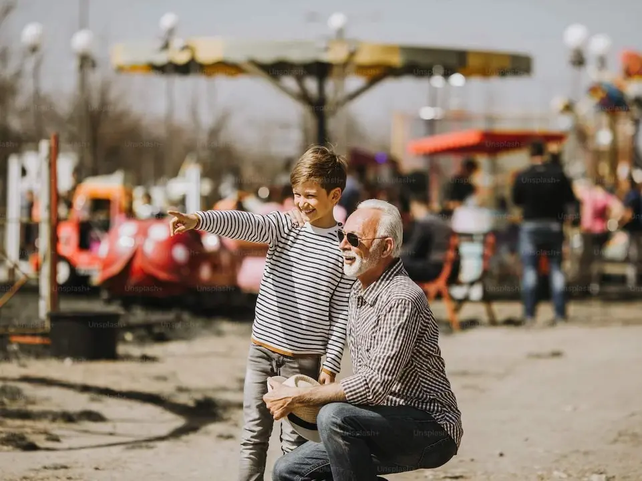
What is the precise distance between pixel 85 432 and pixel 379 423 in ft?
10.1

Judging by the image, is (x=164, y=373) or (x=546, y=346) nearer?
(x=164, y=373)

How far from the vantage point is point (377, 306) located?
12.4 ft

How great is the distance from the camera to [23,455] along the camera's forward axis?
221 inches

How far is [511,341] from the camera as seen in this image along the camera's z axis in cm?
1089

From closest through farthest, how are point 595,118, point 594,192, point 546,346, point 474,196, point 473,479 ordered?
point 473,479, point 546,346, point 474,196, point 594,192, point 595,118

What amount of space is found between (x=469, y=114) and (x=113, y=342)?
1676 centimetres

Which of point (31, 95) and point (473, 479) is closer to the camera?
point (473, 479)

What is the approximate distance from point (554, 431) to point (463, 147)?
14.3 metres

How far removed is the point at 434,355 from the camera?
382 centimetres

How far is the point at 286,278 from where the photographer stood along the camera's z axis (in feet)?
14.6

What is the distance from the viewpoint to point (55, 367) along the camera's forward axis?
27.8 ft

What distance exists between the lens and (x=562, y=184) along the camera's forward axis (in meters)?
12.1

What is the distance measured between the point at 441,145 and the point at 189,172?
5.09m

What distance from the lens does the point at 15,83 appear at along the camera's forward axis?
2531 cm

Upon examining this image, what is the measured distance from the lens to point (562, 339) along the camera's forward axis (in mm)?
11008

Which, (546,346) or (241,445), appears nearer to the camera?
(241,445)

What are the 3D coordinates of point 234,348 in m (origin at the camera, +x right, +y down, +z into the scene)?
(-0.82, 1.02, 10.08)

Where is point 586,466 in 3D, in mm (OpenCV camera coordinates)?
(1437, 1222, 5781)

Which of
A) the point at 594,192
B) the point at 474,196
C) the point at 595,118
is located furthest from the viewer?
the point at 595,118

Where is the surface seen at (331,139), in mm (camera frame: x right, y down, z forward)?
(175, -1758, 18703)

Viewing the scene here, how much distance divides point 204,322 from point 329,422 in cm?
837

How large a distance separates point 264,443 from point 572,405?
367 centimetres
